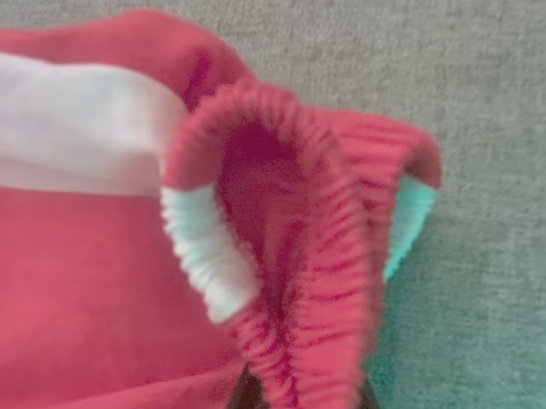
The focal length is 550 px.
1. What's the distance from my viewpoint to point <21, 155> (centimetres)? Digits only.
10.7
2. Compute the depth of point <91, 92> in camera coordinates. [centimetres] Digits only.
9.5
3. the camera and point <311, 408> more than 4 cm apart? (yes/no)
Yes.
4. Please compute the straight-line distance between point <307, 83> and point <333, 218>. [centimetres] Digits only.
5.6
